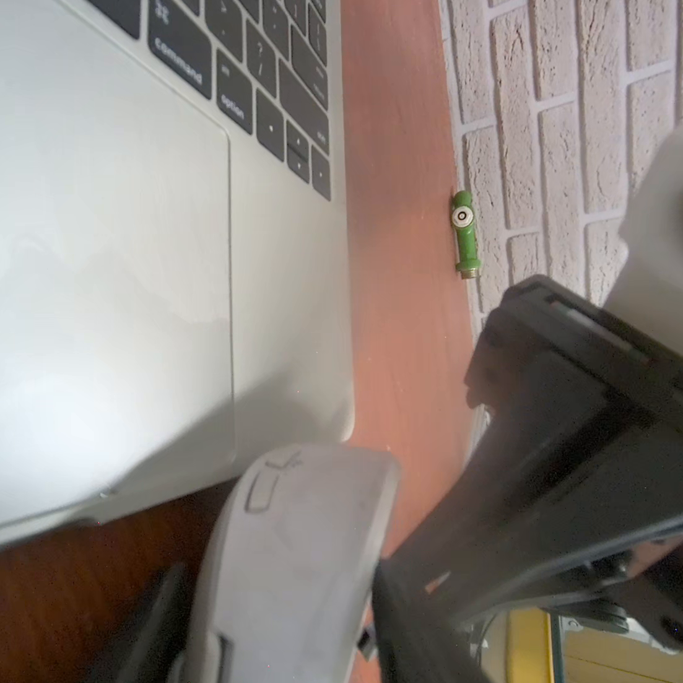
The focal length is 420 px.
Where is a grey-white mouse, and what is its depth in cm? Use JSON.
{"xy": [296, 568], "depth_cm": 7.9}
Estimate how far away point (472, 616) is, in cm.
10.9
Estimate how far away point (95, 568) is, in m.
0.084
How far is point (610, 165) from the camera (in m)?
0.514
